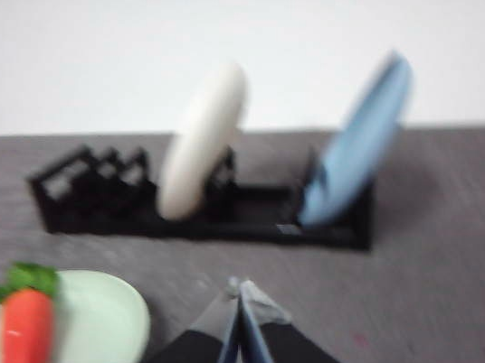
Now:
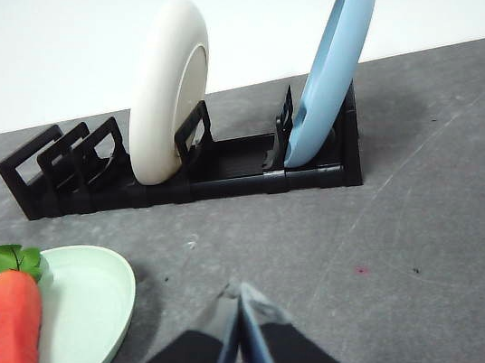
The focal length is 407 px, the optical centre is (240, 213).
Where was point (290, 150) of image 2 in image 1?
[307, 207]
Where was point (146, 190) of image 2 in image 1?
[164, 223]
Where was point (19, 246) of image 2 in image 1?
[39, 266]
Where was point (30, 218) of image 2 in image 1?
[47, 231]
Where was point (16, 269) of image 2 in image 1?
[33, 286]
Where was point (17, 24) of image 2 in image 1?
[63, 41]
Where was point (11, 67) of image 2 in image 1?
[49, 78]
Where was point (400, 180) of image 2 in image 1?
[406, 254]
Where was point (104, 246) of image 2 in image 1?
[117, 274]
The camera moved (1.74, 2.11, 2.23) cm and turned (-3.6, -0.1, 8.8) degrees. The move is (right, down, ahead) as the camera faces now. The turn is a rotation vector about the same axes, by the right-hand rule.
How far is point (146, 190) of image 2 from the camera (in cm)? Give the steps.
In image 1: (164, 223)
Lens distortion: small
With the camera's turn undone = (164, 223) rotated by (3.6, 0.1, -8.8) degrees = (165, 209)
Parallax in x = 165 - 146 = 19 px
Pixels from centre = 165 - 240 = -75 px
Depth = (focal length · move right - pixels from centre · move ahead) / parallax = (407 · 1.74 - (-75) · 2.23) / 19 = (708.18 - (-167.25)) / 19 = 875.43 / 19 = 46.1 cm
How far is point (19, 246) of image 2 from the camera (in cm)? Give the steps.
In image 1: (39, 266)
Lens distortion: small
With the camera's turn undone = (39, 266) rotated by (3.6, 0.1, -8.8) degrees = (50, 270)
Parallax in x = 50 - 19 = 31 px
Pixels from centre = 50 - 240 = -190 px
Depth = (focal length · move right - pixels from centre · move ahead) / parallax = (407 · 1.74 - (-190) · 2.23) / 31 = (708.18 - (-423.7)) / 31 = 1131.88 / 31 = 36.5 cm
